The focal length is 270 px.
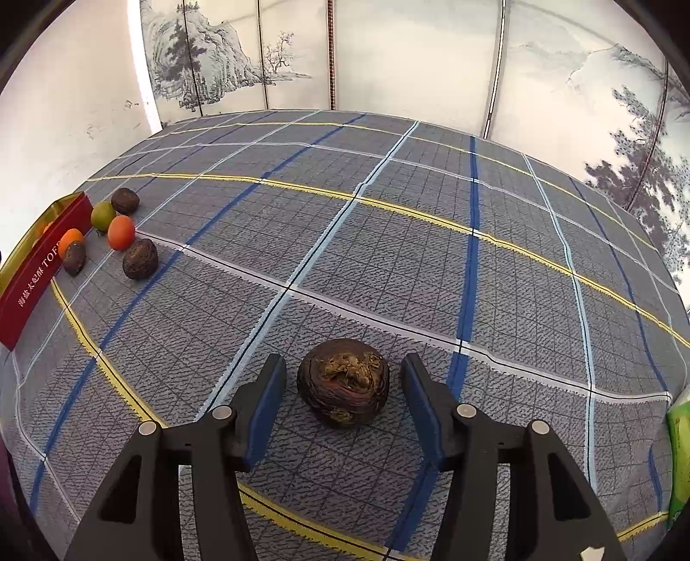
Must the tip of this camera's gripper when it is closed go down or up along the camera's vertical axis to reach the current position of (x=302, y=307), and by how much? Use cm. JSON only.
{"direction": "up", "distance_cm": 2.9}

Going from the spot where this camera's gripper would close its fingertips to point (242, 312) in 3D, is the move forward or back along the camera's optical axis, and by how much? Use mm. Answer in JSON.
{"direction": "forward", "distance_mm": 19}

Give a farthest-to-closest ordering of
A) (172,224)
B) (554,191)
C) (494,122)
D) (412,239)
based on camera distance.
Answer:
1. (494,122)
2. (554,191)
3. (172,224)
4. (412,239)

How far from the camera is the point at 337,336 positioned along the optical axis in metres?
0.138

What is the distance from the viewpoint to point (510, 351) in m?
0.129

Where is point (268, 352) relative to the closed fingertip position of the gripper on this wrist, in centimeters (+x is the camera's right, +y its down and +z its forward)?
(-4.0, -0.6, 0.3)

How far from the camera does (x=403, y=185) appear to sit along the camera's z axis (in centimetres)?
23.9

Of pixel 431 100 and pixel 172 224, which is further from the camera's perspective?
pixel 431 100

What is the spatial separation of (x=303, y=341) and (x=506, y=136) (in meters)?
0.800

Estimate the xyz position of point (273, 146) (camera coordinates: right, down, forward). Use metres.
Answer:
(-0.098, -0.206, 0.320)

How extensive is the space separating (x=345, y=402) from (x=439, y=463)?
4.4cm

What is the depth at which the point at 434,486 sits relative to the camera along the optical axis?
0.089 metres

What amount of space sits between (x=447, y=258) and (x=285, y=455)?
0.157 metres

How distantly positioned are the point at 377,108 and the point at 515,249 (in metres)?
0.738

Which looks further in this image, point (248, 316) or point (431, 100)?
point (431, 100)

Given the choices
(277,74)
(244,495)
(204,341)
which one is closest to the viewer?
(244,495)

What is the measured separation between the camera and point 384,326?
14.2cm

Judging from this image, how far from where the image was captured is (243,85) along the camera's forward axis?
3.000ft

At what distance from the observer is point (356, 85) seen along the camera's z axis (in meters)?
0.642

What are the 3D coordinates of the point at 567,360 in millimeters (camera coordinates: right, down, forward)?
(143, 42, 121)

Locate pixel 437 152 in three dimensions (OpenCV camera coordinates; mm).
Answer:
(126, -190, 305)

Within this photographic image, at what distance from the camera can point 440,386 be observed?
0.090 metres

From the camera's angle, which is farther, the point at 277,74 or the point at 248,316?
the point at 277,74

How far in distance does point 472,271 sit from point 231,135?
445 mm

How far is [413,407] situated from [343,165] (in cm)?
25.4

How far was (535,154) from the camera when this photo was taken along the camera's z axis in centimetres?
52.9

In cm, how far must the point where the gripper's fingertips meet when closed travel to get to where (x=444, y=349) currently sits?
5.3
